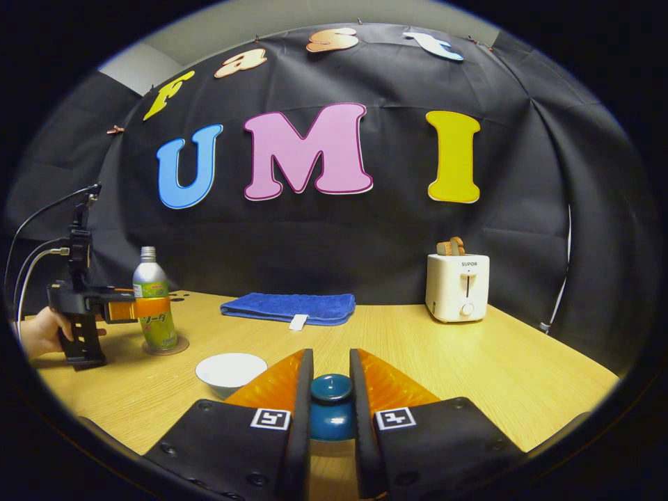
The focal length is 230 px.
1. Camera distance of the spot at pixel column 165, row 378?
About 200 millimetres
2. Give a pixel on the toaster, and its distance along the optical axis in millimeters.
column 457, row 286, 426 millimetres
